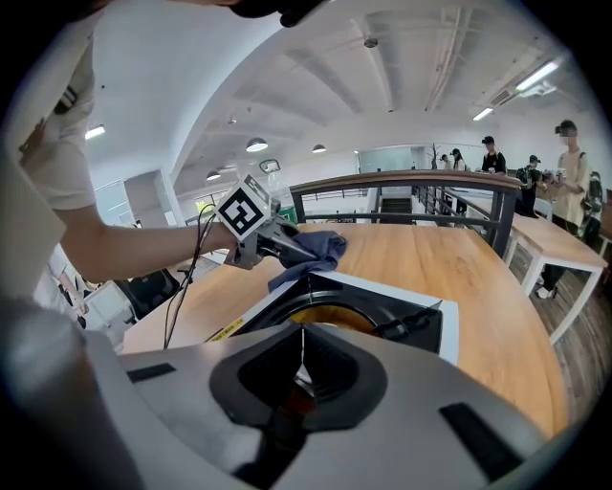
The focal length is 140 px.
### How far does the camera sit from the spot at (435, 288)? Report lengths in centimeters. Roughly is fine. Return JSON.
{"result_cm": 24}

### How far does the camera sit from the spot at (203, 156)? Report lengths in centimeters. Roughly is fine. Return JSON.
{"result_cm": 367}

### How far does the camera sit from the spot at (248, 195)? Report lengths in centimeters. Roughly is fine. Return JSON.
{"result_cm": 18}

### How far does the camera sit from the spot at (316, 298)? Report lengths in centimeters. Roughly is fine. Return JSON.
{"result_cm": 20}

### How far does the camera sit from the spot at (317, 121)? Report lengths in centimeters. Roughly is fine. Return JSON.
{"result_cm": 381}

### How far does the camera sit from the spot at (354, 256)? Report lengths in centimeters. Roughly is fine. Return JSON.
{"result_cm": 43}

